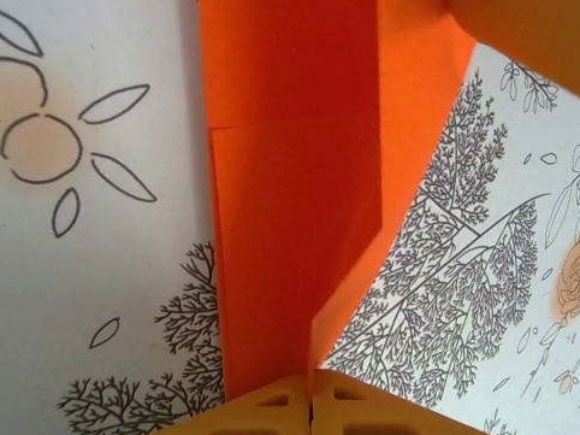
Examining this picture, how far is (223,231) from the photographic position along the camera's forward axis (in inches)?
3.11

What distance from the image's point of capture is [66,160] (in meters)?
0.065

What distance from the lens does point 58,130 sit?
64 mm

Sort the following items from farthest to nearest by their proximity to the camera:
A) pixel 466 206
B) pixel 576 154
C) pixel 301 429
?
pixel 576 154 → pixel 466 206 → pixel 301 429

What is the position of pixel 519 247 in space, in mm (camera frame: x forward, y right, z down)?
(133, 66, 9)

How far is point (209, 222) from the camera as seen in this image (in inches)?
3.10

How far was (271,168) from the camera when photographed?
0.259 ft

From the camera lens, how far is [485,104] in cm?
11.2

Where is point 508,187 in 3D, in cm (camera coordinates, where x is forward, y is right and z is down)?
(12.4, 5.8, -0.8)

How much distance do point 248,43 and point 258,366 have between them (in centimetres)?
5.6

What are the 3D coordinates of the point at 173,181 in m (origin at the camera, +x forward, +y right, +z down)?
(0.074, -0.018, -0.006)

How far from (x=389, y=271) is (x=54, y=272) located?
0.220ft

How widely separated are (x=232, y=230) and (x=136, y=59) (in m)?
0.030

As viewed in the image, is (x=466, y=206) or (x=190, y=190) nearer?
(x=190, y=190)

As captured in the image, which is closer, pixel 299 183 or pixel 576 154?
pixel 299 183

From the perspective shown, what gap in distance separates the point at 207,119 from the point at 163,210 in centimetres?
1.6

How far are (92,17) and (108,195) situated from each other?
2.4cm

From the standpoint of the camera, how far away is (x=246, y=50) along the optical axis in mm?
73

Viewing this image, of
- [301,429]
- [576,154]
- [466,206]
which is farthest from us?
[576,154]

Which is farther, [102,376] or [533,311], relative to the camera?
[533,311]

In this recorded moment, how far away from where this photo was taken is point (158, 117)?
0.071m

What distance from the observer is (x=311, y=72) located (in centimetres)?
7.6

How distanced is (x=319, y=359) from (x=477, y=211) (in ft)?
0.185
